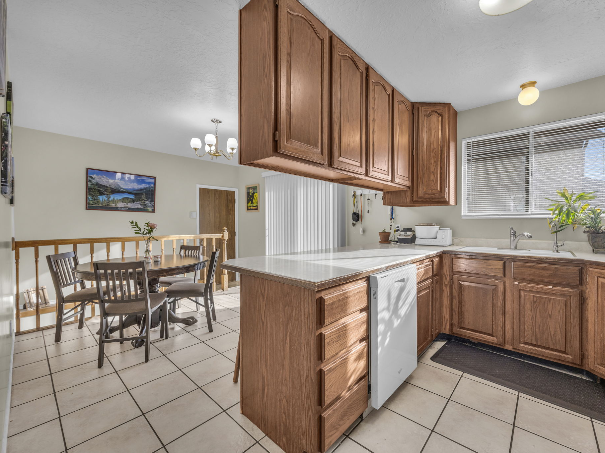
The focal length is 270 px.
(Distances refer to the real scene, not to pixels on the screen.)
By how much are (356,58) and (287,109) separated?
3.15 ft

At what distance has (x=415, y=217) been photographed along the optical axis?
330cm

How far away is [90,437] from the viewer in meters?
1.52

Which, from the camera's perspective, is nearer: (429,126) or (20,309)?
(429,126)

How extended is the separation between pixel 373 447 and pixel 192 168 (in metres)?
5.55

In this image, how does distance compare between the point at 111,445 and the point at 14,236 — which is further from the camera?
the point at 14,236

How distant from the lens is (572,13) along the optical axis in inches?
64.1

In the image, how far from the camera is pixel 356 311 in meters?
1.49

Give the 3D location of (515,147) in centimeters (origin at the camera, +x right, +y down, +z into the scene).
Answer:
(222, -82, 272)

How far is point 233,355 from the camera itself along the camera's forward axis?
2400 millimetres

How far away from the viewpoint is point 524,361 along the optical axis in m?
2.16

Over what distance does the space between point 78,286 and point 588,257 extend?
665 centimetres

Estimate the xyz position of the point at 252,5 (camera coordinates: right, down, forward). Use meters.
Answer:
(-0.29, -1.30, 1.63)

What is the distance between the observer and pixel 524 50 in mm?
1979

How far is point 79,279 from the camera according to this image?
9.66 ft

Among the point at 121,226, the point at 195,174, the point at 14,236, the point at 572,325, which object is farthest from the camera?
the point at 195,174

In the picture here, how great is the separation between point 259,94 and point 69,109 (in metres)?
3.12

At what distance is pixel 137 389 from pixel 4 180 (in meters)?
1.52

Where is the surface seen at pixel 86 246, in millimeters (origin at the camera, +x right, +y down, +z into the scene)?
(-3441, 319, 4585)

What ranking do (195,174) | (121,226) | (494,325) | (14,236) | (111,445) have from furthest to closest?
1. (195,174)
2. (121,226)
3. (14,236)
4. (494,325)
5. (111,445)

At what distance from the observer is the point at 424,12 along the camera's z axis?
167 centimetres

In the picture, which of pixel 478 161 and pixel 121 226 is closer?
pixel 478 161

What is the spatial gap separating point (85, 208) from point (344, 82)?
4.58m
